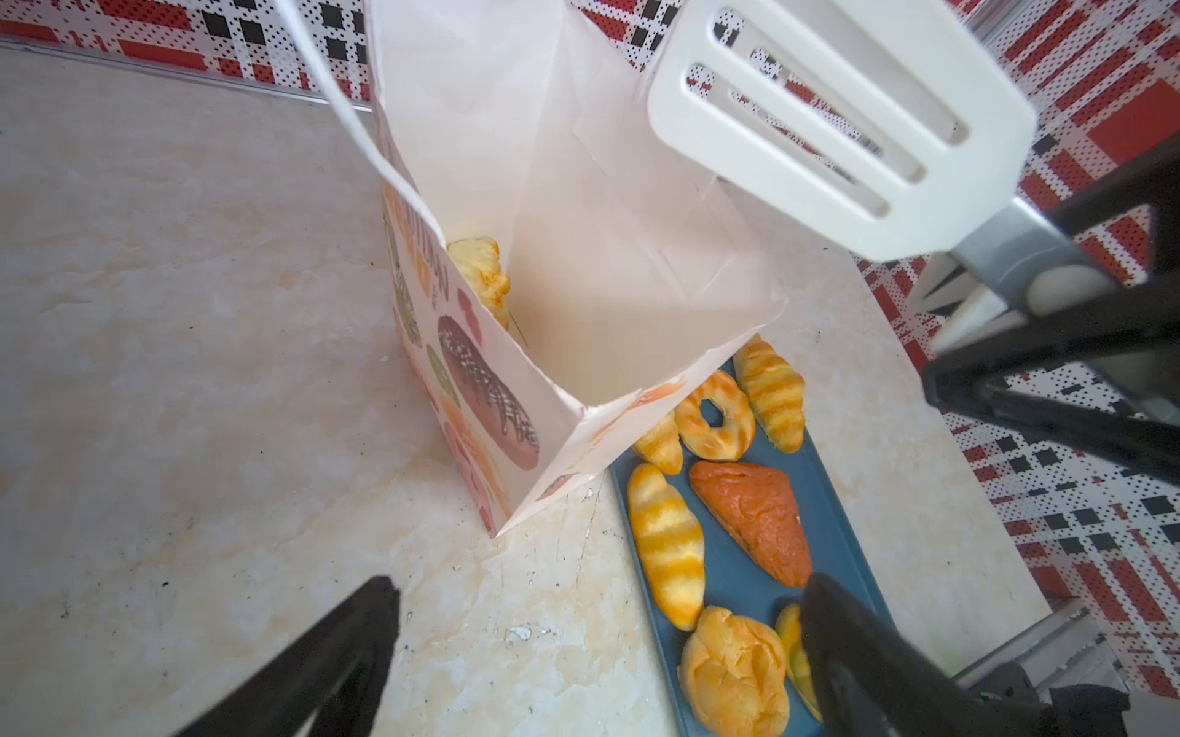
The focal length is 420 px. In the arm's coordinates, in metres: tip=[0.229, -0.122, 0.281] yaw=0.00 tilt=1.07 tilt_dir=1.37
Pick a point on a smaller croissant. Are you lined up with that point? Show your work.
Smaller croissant: at (772, 382)
Going straight down, the gripper lands at: (469, 636)
Offset right in the image: about 0.294 m
Offset up in the image: about 0.232 m
Image right, in the arm's axes = (cos(yaw), sin(yaw)) = (cos(0.00), sin(0.00)) = (1.000, 0.000)
Image up, in the arm's axes = (-sin(yaw), cos(yaw)) = (0.000, 1.000)
Move = offset right * image right + offset up * image up = 0.294 * (1.000, 0.000) + 0.232 * (0.000, 1.000) = (0.294, 0.232) m
Goal = tip + move = (0.229, -0.122) + (0.294, 0.232) = (0.523, 0.110) m
Length of the move = sqrt(0.294^2 + 0.232^2) = 0.375 m
Lined up (within 0.02 m)? 0.375 >= 0.02, so no
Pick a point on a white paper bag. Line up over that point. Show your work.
White paper bag: at (518, 136)
Going straight down, the gripper lands at: (469, 636)
Offset right in the image: about -0.031 m, after correcting for the viewing angle (in raw pixels, the point is right of the landing spot)
Offset up in the image: about 0.261 m
Image right, in the arm's axes = (cos(yaw), sin(yaw)) = (cos(0.00), sin(0.00)) = (1.000, 0.000)
Image up, in the arm's axes = (-sin(yaw), cos(yaw)) = (0.000, 1.000)
Move = offset right * image right + offset up * image up = -0.031 * (1.000, 0.000) + 0.261 * (0.000, 1.000) = (-0.031, 0.261) m
Goal = tip + move = (0.229, -0.122) + (-0.031, 0.261) = (0.198, 0.139) m
Length of the move = sqrt((-0.031)^2 + 0.261^2) = 0.263 m
Lined up before the move (within 0.02 m)? 0.263 >= 0.02, so no
